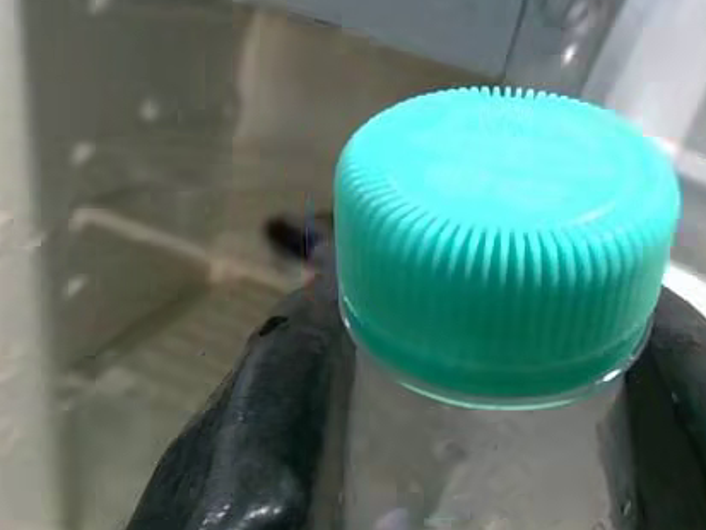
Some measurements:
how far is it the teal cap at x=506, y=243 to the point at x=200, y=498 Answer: 34 mm.
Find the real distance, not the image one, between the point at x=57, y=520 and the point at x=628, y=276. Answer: 795 mm.
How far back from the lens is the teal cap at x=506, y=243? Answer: 58 mm.
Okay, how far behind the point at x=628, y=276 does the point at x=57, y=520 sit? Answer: 678 mm.
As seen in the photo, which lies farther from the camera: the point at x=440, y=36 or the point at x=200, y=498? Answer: The point at x=440, y=36.
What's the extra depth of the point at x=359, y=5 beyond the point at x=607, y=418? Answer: 382 mm.
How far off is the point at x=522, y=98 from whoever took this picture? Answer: 80 mm.
